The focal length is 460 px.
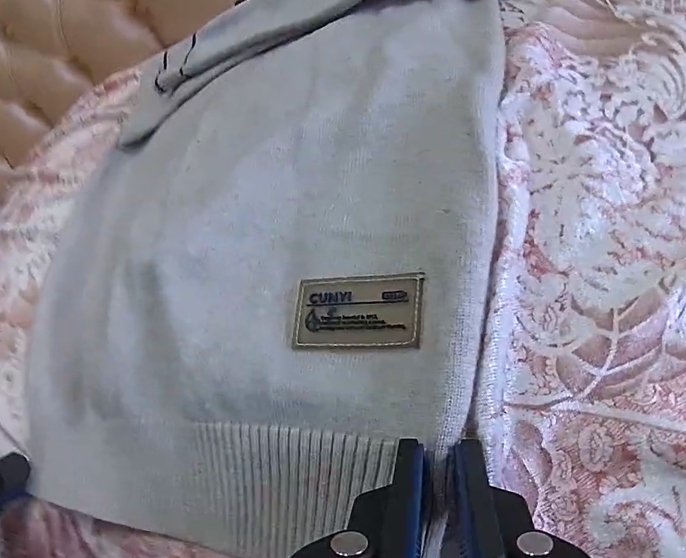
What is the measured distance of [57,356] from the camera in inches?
9.49

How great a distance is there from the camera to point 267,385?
159 millimetres

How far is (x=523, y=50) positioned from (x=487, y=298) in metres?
0.14

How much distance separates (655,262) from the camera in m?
0.13

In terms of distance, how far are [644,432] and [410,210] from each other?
10.9cm

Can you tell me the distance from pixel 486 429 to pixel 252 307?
0.10m

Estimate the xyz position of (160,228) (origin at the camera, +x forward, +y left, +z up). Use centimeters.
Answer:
(24.0, 10.1, 2.9)

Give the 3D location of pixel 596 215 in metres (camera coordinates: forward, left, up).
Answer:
(0.145, -0.088, 0.025)

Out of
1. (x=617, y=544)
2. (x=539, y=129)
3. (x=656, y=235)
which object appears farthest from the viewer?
(x=539, y=129)

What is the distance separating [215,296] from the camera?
0.19 metres

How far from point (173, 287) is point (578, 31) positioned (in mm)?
237

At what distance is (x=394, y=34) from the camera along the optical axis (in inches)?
9.28

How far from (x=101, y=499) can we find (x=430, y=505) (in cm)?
16.3

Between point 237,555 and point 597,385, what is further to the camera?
point 237,555

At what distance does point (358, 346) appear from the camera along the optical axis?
0.15 meters

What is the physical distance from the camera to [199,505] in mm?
160

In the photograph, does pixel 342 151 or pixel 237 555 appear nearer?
pixel 237 555

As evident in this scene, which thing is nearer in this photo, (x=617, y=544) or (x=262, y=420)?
(x=617, y=544)

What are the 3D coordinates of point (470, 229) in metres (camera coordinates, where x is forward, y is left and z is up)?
(0.147, -0.041, 0.017)

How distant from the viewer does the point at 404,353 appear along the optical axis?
141 millimetres

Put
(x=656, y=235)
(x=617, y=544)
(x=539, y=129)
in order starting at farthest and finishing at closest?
(x=539, y=129) > (x=656, y=235) > (x=617, y=544)

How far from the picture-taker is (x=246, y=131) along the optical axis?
0.25 metres
